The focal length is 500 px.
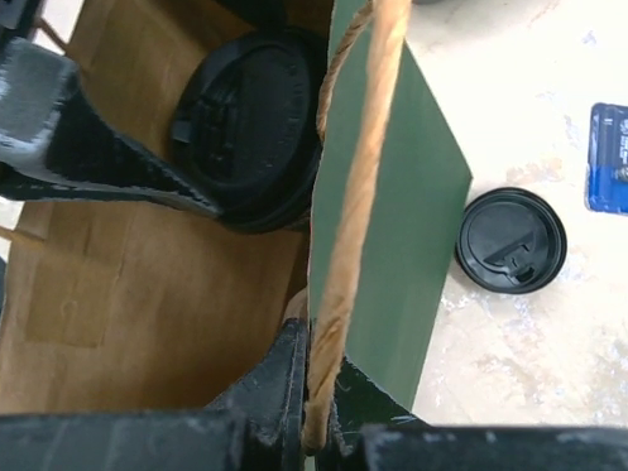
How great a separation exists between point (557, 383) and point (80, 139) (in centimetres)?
45.8

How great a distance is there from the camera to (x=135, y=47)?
0.219m

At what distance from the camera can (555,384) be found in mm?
446

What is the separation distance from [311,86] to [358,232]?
12.5 centimetres

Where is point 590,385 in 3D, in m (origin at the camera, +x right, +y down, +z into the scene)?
(0.257, 0.140, 0.449)

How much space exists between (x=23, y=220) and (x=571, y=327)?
449 millimetres

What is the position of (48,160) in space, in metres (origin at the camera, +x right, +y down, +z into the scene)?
(-0.054, -0.015, 0.102)

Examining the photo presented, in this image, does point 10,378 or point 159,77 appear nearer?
point 10,378

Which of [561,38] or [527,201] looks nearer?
[527,201]

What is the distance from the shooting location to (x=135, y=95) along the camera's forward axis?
0.222 m

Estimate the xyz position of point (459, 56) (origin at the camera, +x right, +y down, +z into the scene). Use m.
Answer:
(0.135, -0.166, 0.471)

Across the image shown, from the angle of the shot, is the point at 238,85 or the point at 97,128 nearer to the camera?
the point at 97,128

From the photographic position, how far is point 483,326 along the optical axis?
0.445 metres

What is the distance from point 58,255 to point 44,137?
0.376 ft

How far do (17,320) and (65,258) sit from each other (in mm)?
30

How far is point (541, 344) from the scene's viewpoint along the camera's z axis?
44.8 cm

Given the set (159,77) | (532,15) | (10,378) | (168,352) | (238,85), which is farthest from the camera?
(532,15)

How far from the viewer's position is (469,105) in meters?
0.466

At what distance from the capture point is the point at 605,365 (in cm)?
45.2

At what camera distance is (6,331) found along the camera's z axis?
17.6 centimetres

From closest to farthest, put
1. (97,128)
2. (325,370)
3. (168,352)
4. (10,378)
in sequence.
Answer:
1. (325,370)
2. (97,128)
3. (10,378)
4. (168,352)

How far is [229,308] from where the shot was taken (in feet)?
1.013

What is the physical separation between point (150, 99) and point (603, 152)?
0.425 m
